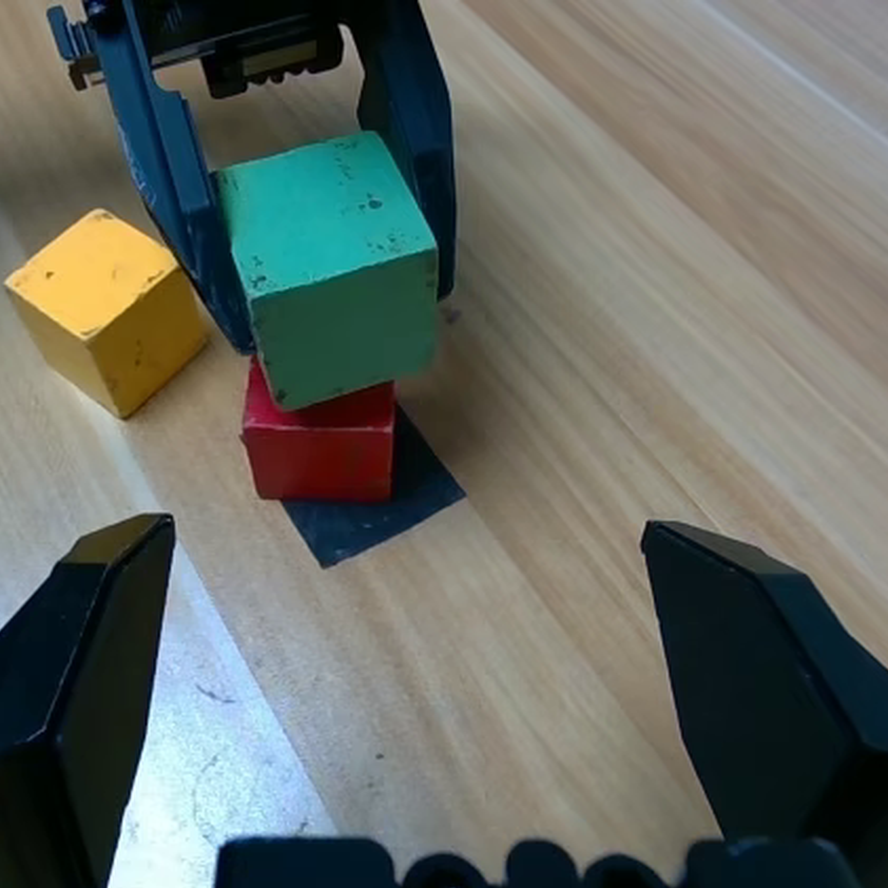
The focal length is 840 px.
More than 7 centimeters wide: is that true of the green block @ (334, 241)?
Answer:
no
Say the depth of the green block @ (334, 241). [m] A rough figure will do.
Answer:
roughly 0.18 meters
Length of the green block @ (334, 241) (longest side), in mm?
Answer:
roughly 59 millimeters
